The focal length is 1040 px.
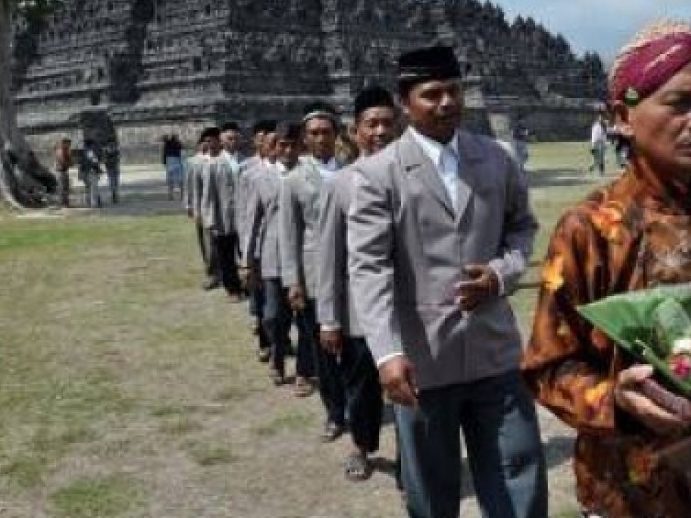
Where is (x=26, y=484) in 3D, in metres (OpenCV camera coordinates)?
(-1.69, 1.19, 5.59)

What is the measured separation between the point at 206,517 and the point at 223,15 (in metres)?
40.2

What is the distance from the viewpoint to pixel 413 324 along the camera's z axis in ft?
12.3

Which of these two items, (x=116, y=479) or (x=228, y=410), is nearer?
(x=116, y=479)

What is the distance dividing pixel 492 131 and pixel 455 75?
47377 millimetres

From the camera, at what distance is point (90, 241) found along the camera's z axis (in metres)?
16.5

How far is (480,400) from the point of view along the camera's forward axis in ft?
12.4

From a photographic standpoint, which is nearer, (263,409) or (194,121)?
(263,409)

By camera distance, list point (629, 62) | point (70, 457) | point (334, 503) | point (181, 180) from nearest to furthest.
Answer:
1. point (629, 62)
2. point (334, 503)
3. point (70, 457)
4. point (181, 180)

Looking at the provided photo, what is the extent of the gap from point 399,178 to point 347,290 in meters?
1.26

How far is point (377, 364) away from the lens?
351cm

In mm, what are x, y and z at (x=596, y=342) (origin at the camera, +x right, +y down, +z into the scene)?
(558, 186, 2293)

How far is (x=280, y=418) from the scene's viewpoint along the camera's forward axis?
6.54 metres

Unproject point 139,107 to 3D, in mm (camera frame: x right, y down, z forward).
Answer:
(-8110, -5960, 41018)

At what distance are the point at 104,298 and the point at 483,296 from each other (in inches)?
324

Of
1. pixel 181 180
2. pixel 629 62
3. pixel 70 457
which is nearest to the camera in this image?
pixel 629 62

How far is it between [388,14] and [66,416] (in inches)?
1947

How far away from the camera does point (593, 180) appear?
23.5m

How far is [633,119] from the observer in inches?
87.5

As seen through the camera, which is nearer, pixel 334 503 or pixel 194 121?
pixel 334 503

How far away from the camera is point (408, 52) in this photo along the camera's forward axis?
3828mm

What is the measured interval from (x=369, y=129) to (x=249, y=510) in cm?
191

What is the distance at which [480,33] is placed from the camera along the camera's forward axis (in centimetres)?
6124
